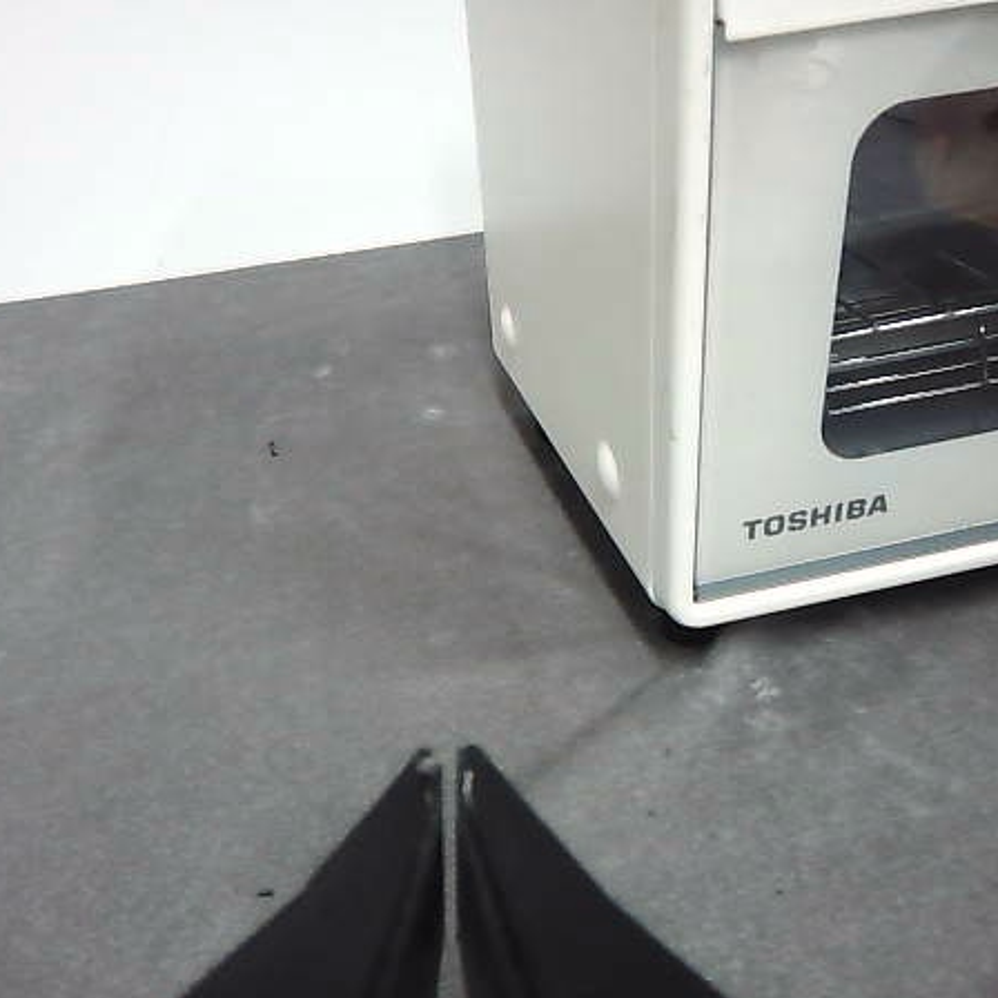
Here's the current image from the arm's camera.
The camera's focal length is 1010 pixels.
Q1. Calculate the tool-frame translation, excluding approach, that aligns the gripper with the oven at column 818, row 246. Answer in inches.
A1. 3.3 in to the right, then 2.1 in up

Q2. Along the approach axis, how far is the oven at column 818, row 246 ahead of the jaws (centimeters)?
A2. About 12.2 cm

